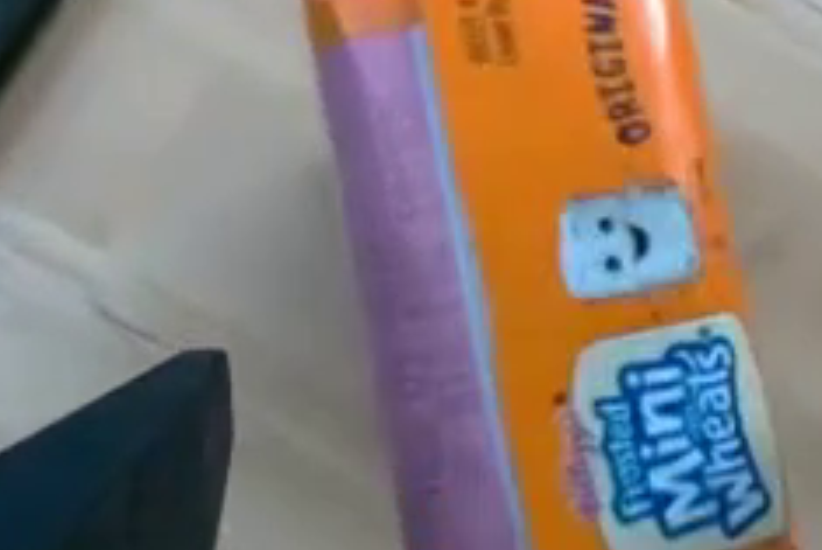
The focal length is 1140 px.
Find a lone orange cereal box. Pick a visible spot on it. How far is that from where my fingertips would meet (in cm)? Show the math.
Where the fingertips would meet: pixel (567, 408), depth ≈ 11.0 cm
Lone orange cereal box: pixel (554, 303), depth ≈ 11.1 cm
Ahead = object depth - fingertip depth = 11.1 - 11.0 = 0.1 cm
Right of the fingertips ≈ -0.1 cm
Down from the fingertips ≈ -1.0 cm
Total distance = √(ahead² + right² + down²) = √(0.1² + (-0.1)² + (-1.0)²) = 1.0 cm
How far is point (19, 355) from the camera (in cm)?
23.0
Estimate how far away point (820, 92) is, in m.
0.246
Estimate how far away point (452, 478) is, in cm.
11.1
